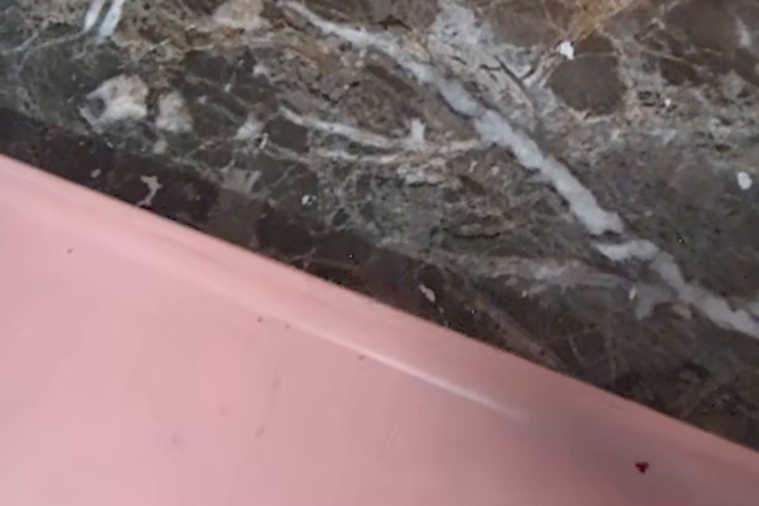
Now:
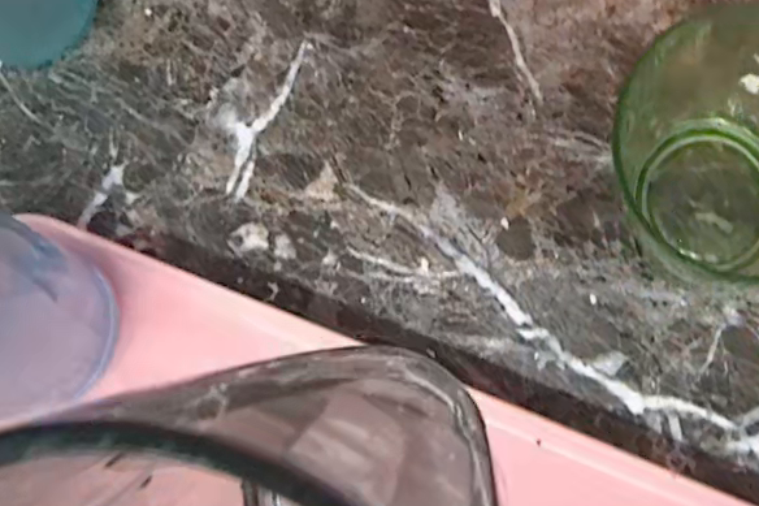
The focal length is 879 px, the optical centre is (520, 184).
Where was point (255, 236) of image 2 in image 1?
[126, 97]
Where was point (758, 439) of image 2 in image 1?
out of view
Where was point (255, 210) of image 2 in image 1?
[129, 54]
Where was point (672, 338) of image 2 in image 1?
out of view
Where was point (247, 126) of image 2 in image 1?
out of view
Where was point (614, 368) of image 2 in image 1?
out of view
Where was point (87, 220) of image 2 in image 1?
out of view
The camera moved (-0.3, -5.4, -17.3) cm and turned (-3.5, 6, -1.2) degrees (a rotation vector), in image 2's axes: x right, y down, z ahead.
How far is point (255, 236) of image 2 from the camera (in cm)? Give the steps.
Same point in image 1: (126, 97)
Lens distortion: small
Corrected for the turn = (126, 97) rotated by (3.5, -6, 1.2) degrees = (8, 26)
Parallax in x = 8 - 255 = -247 px
Pixels from centre = 8 - 520 = -512 px
Depth = (focal length × move right - pixels from centre × move ahead) / parallax = (879 × (-0.3) - (-512) × (-17.3)) / (-247) = (-263.7 - 8857.6) / (-247) = -9121.3 / (-247) = 36.9 cm
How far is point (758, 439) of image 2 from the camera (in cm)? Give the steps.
Same point in image 1: out of view, so can't triangulate
Estimated depth ≈ 33.8 cm
